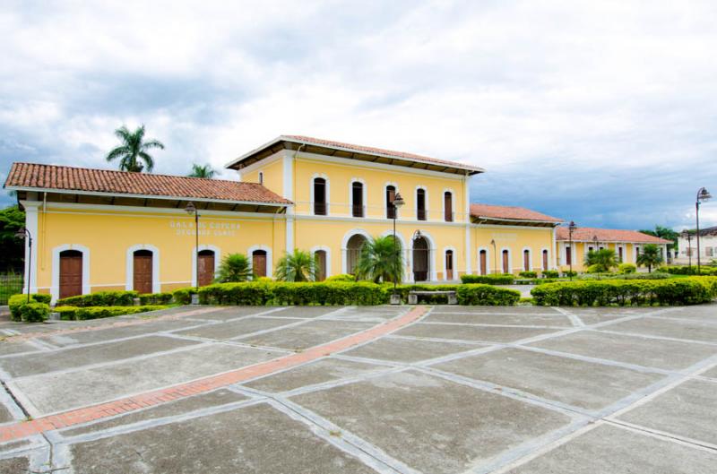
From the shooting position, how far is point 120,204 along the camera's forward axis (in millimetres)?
17281

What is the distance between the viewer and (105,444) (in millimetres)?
3787

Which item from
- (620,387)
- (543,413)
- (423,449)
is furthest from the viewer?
(620,387)

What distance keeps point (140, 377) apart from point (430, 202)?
2327cm

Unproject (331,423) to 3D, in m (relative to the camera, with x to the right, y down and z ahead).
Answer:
(-0.27, 1.82, 4.17)

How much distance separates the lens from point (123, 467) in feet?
11.1

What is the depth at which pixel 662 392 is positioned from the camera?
201 inches

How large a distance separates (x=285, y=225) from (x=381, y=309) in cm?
1009

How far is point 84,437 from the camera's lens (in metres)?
3.94

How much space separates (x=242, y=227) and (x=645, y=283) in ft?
52.7

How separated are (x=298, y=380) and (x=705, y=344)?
7.26 meters

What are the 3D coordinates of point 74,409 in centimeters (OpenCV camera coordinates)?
(-309, 189, 467)

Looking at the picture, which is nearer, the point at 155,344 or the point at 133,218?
the point at 155,344

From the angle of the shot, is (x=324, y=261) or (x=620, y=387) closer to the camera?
(x=620, y=387)

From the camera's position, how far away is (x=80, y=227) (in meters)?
16.5

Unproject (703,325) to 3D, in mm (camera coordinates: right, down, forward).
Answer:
(7610, 1959, 9461)

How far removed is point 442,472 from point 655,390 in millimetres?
3510

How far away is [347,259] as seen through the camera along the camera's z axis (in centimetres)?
2445

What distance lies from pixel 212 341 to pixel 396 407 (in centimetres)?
490

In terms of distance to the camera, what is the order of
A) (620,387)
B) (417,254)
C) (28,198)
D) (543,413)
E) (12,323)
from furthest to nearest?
(417,254) > (28,198) > (12,323) > (620,387) > (543,413)

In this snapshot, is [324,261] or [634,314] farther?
[324,261]

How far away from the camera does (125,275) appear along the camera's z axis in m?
17.4

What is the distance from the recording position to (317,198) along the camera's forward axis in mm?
23438
